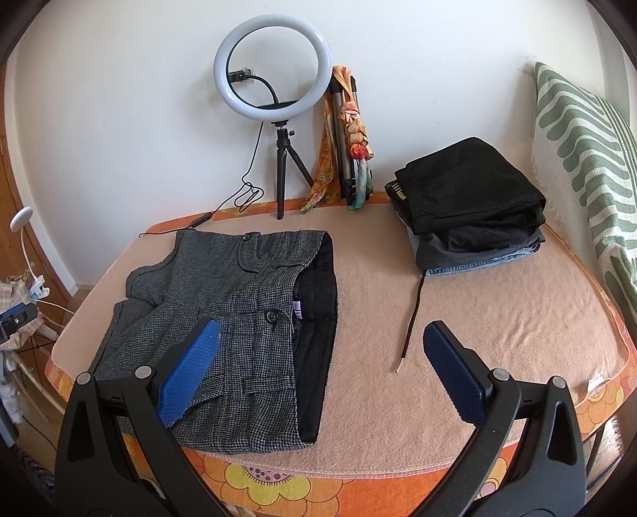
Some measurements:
Q1. What's the camera's distance to the surface at (264, 324)? (Unit: cm) A rough figure will do. Just the number.
A1. 29

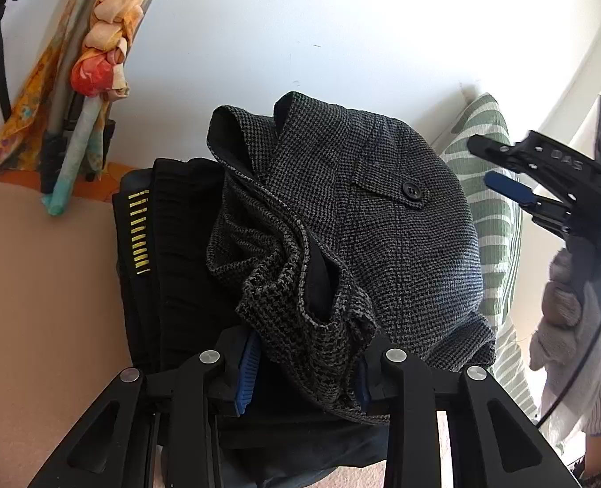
Q2. What's the camera's distance to the surface at (275, 425)? (Unit: cm) A rough figure will do. Just the number.
A2. 10

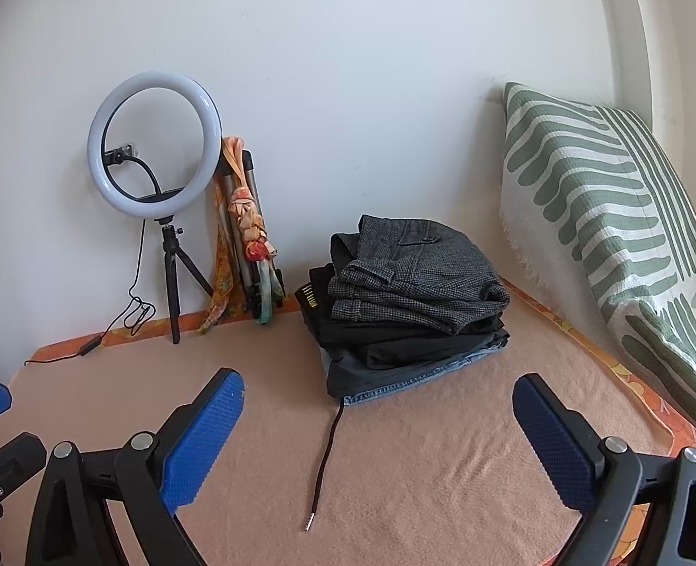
Q3. What's the camera's distance to the surface at (239, 492)? (Unit: cm) A rough figure will do. Just the number.
A3. 27

